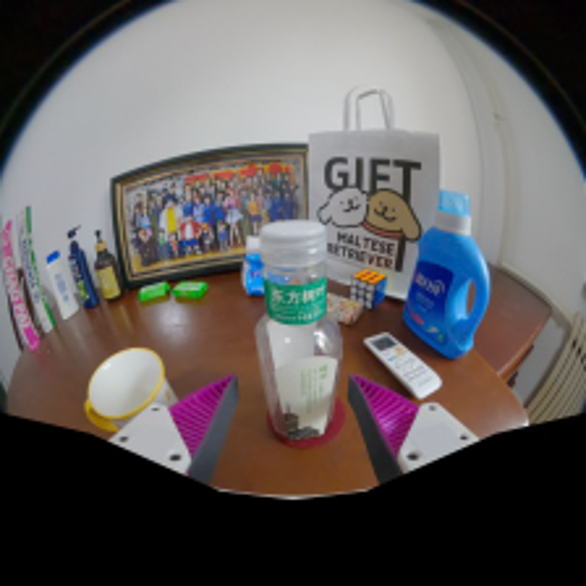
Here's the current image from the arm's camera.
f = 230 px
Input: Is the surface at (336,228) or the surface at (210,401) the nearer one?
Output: The surface at (210,401)
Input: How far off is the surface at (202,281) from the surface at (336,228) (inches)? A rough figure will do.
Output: Approx. 14 inches
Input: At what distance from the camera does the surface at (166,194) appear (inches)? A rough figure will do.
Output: Approx. 20 inches
